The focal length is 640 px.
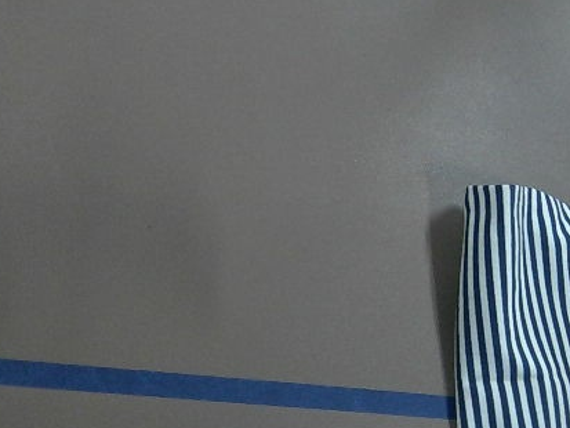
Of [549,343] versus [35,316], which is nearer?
[35,316]

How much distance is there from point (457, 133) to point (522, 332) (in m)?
0.10

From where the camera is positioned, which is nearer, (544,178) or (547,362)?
(547,362)

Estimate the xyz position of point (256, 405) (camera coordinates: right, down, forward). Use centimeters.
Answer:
(-1.2, 8.0, 27.4)

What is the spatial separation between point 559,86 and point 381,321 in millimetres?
168

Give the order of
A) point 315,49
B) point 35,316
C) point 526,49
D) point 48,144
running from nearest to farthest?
point 35,316 → point 48,144 → point 315,49 → point 526,49

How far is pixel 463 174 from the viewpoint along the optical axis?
321 millimetres

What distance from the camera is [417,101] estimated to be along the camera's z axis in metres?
0.33

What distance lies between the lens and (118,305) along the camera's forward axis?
0.904 feet

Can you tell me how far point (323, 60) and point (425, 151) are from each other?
2.74 inches

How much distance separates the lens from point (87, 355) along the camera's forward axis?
0.879 feet

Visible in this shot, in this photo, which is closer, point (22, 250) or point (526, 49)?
point (22, 250)

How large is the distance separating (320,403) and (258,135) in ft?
0.41

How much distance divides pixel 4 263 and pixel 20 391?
5.2cm

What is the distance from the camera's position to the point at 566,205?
0.32m

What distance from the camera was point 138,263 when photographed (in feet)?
0.92

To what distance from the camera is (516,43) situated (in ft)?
1.14

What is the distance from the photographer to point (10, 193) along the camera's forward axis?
11.02 inches

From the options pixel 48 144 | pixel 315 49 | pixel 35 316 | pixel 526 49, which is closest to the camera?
pixel 35 316

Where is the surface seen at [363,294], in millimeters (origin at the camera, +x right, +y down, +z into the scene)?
(36, 37, 295)

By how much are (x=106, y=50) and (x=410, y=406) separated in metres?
0.21

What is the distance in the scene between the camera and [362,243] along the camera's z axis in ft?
0.99

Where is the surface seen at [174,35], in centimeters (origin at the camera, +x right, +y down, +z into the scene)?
(-5.4, -8.8, 31.4)
